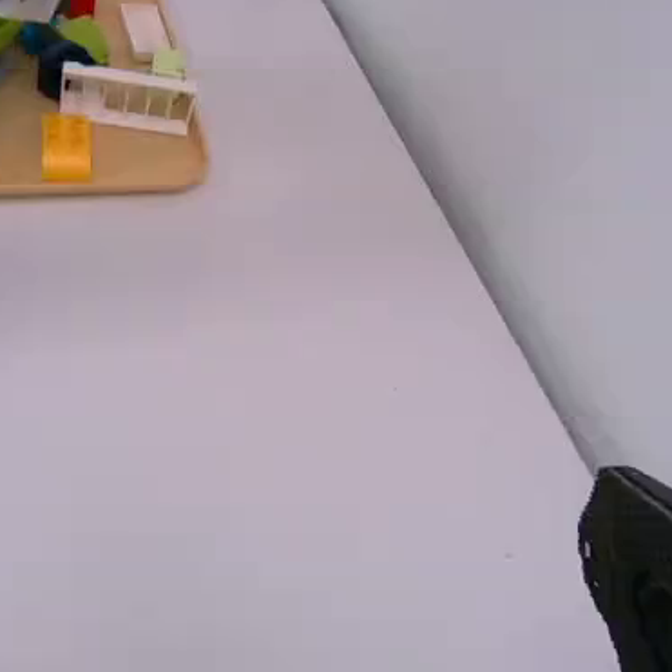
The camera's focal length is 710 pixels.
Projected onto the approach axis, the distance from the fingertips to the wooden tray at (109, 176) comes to 0.401 m.
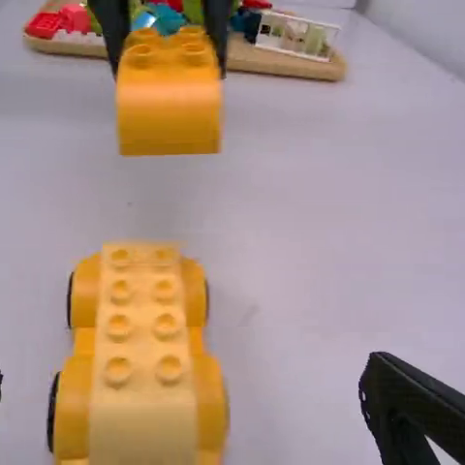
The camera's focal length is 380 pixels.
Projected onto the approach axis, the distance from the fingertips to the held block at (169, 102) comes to 0.054 m.
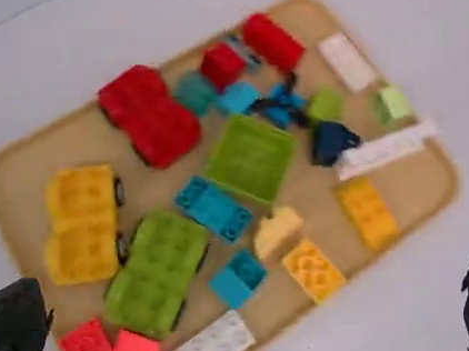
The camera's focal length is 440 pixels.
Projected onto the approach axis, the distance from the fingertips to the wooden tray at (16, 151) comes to 0.277 m.
